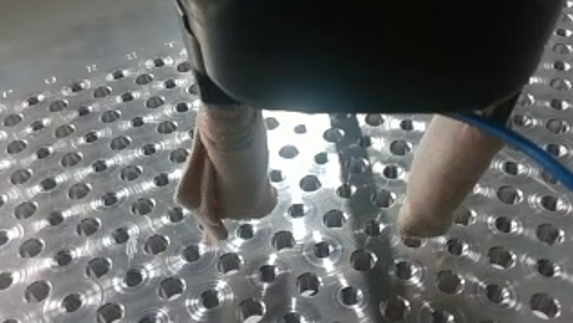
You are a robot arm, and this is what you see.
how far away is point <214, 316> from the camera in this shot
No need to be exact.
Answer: roughly 7 inches
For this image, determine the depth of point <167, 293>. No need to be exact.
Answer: roughly 7 inches
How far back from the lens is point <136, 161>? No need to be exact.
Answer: roughly 9 inches
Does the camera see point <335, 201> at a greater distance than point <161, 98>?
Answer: no
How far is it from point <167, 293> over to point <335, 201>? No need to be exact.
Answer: roughly 3 inches
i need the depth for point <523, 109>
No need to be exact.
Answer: roughly 9 inches
